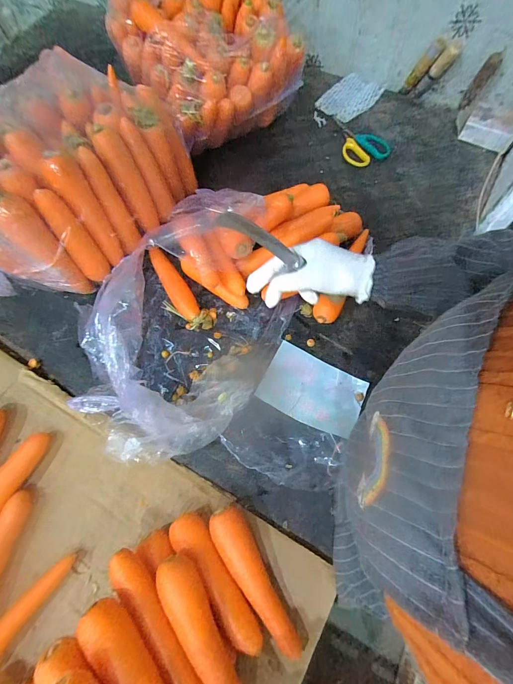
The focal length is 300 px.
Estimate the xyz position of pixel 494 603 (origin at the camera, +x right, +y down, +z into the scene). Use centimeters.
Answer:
(9.8, 10.7, 12.4)

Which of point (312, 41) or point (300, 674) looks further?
point (312, 41)

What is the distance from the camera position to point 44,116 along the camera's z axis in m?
0.396

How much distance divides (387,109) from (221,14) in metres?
0.361

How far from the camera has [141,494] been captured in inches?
15.71

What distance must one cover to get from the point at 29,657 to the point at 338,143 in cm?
90.2

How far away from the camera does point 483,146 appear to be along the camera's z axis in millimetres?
572

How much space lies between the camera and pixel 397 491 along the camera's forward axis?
0.175m

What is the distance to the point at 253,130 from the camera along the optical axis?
1.906 ft

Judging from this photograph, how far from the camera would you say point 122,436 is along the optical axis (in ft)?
1.080

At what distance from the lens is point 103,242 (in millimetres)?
448

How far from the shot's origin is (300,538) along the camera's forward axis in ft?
1.234

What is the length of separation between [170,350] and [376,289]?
310 mm

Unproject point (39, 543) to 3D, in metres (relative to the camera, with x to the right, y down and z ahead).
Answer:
(-0.273, 0.253, 0.379)

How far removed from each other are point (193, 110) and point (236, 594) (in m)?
0.667

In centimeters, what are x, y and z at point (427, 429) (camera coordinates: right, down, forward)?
(10.1, 5.2, 17.8)

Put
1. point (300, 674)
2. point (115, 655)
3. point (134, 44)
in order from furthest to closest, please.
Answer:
point (134, 44)
point (300, 674)
point (115, 655)

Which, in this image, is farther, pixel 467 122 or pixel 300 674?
pixel 467 122

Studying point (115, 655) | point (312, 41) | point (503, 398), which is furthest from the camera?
point (312, 41)

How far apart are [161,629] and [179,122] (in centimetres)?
65.8

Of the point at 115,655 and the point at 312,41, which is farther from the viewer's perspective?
the point at 312,41

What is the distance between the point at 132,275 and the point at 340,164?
45.8cm

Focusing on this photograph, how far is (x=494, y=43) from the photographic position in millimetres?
510
